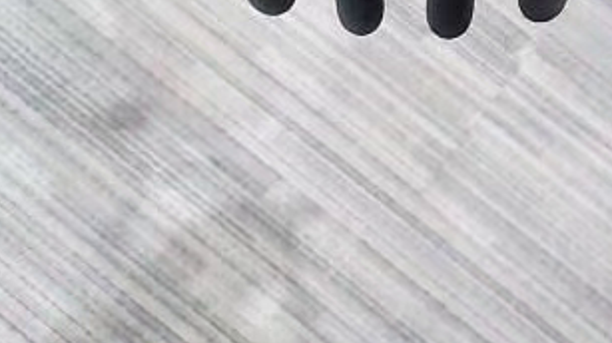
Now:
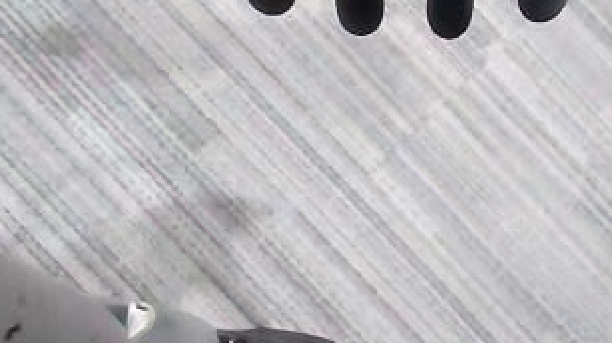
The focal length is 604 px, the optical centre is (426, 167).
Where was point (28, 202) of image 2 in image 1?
[123, 268]
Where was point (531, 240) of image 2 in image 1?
[586, 235]
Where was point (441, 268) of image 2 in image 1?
[503, 275]
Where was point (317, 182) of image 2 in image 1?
[375, 210]
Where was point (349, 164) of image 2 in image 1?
[402, 188]
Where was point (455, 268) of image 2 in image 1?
[516, 273]
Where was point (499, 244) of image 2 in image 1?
[556, 244]
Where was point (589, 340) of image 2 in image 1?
out of view
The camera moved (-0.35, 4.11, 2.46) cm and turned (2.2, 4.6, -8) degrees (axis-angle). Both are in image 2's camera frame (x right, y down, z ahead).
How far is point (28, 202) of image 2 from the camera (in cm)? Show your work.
Same point in image 1: (123, 268)
Lens distortion: small
With the camera's turn undone = (123, 268) rotated by (-2.2, -4.6, 8) degrees = (44, 248)
Disparity in y = 248 - 202 = 46 px
Pixels from centre = 248 - 167 = 81 px
Depth = (focal length * move down - pixels from centre * move ahead) / disparity = (604 * 4.11 - 81 * 2.46) / 46 = (2482.44 - 199.26) / 46 = 2283.18 / 46 = 49.6 cm
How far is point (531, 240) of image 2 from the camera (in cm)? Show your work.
Same point in image 1: (586, 235)
Lens distortion: small
With the camera's turn undone = (586, 235) rotated by (-2.2, -4.6, 8) degrees = (524, 275)
Disparity in y = 275 - 240 = 35 px
Pixels from centre = 275 - 167 = 108 px
Depth = (focal length * move down - pixels from centre * move ahead) / disparity = (604 * 4.11 - 108 * 2.46) / 35 = (2482.44 - 265.68) / 35 = 2216.76 / 35 = 63.3 cm
